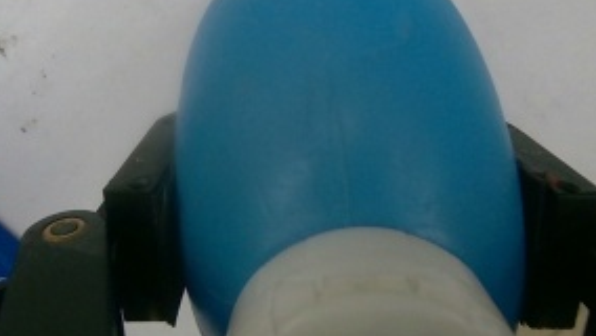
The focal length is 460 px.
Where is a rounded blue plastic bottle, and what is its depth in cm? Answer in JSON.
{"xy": [341, 135], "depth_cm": 7.5}
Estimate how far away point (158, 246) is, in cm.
7.7
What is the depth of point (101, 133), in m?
0.241
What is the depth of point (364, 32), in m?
0.084
